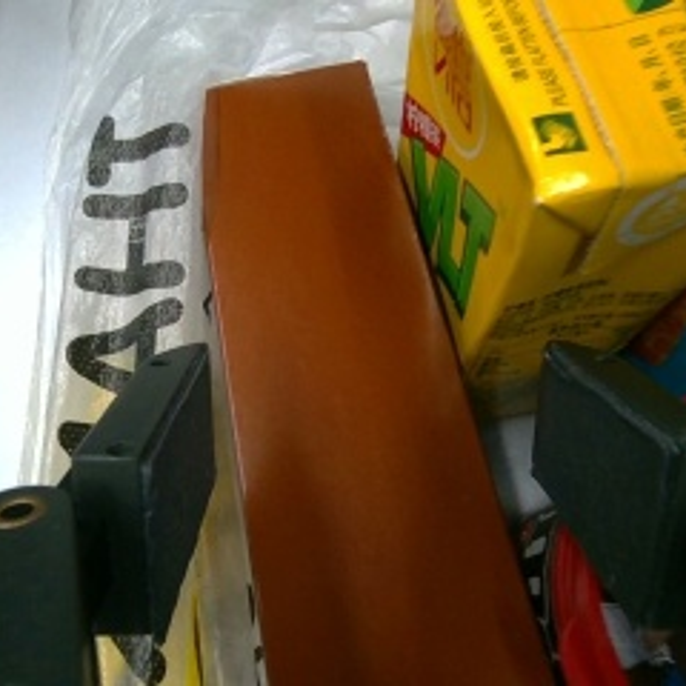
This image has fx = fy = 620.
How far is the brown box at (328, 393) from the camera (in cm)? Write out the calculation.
Physical size ≈ 4.7 cm
Edge pixels: (231, 410), (460, 372)
Size in the image = √((460 − 231)² + (410 − 372)²) = 232 px
Depth = focal length × physical size ÷ size in the image = 620 × 4.7 ÷ 232 = 12.6 cm
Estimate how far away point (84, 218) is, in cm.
13.7
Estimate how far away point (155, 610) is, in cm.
6.9
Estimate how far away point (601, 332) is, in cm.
12.6
